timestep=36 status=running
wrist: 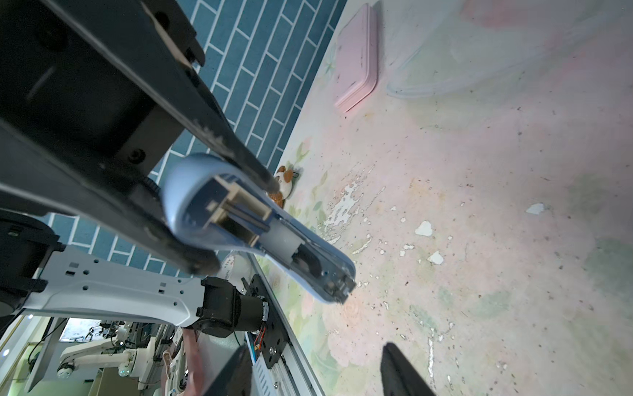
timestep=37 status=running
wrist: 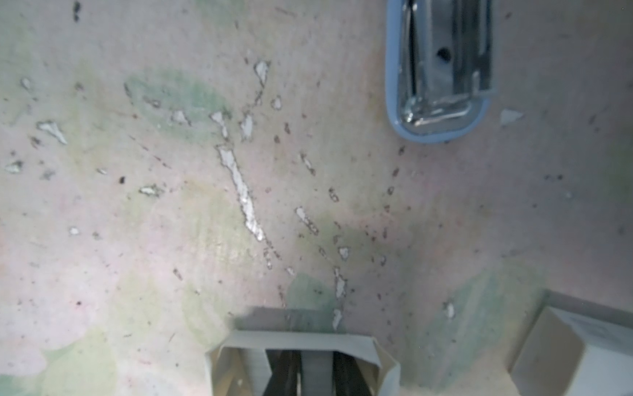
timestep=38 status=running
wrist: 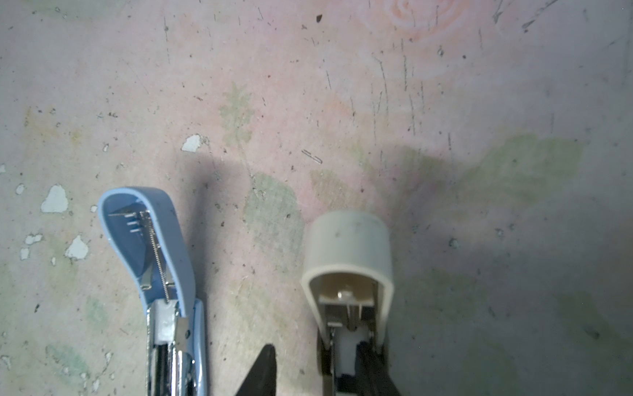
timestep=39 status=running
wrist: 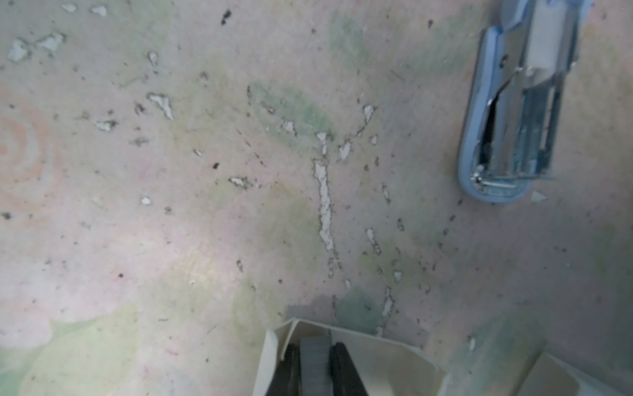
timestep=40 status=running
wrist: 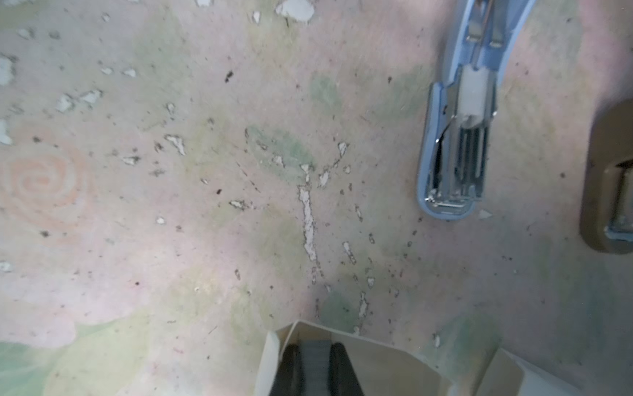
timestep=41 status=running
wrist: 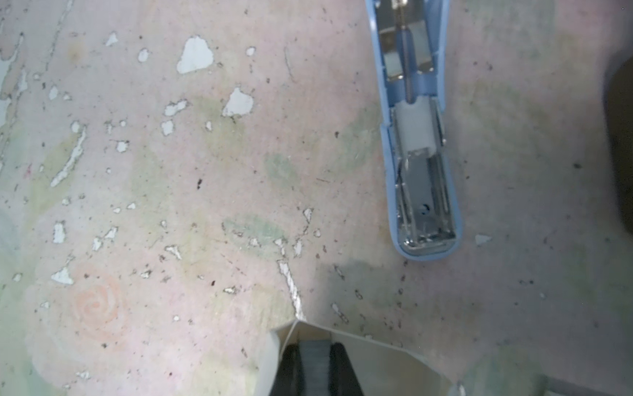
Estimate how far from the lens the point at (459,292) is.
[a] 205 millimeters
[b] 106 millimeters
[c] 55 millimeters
[b] 106 millimeters
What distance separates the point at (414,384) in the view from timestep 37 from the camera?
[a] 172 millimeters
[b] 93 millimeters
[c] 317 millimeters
[b] 93 millimeters
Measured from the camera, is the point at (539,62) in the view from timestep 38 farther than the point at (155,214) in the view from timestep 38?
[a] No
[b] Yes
[b] Yes
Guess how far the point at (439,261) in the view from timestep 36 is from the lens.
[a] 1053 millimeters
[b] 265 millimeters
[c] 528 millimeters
[b] 265 millimeters
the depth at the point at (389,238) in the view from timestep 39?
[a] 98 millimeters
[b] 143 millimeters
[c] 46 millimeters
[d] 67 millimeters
[a] 98 millimeters
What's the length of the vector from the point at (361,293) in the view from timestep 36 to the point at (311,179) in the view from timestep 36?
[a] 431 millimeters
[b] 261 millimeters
[b] 261 millimeters
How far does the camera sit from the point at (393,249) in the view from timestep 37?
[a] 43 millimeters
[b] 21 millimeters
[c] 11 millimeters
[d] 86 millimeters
[d] 86 millimeters
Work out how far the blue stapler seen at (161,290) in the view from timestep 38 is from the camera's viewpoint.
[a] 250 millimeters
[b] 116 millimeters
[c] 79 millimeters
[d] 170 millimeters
[b] 116 millimeters
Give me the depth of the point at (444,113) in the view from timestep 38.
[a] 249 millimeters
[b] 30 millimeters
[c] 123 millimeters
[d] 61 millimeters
[c] 123 millimeters
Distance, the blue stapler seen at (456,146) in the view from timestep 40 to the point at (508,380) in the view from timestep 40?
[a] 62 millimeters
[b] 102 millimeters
[b] 102 millimeters
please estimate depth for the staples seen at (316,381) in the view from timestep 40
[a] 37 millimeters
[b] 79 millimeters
[b] 79 millimeters
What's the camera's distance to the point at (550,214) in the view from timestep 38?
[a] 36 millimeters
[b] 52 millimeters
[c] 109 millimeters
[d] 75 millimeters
[c] 109 millimeters
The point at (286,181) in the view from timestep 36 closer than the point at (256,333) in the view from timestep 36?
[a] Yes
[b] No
[b] No
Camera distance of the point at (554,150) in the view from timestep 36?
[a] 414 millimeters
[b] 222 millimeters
[b] 222 millimeters
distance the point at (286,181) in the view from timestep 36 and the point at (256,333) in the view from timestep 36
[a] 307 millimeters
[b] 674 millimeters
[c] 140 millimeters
[a] 307 millimeters
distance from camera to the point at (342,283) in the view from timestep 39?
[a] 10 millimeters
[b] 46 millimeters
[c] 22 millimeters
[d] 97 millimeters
[d] 97 millimeters
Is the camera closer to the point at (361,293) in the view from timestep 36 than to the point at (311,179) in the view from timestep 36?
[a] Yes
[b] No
[a] Yes
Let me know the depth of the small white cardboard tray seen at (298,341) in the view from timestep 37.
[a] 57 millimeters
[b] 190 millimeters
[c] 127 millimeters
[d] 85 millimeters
[d] 85 millimeters
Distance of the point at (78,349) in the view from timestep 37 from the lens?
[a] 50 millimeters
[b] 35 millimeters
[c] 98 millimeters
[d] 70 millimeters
[c] 98 millimeters
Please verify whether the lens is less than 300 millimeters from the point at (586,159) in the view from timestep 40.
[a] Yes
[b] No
[a] Yes
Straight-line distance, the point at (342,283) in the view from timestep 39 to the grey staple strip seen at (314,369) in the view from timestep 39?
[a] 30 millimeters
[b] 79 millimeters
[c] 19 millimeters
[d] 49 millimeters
[a] 30 millimeters
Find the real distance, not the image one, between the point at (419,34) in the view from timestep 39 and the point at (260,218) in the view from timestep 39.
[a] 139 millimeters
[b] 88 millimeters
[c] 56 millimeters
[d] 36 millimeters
[b] 88 millimeters
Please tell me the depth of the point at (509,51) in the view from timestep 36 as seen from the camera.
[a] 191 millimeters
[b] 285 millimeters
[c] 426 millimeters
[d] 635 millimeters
[b] 285 millimeters
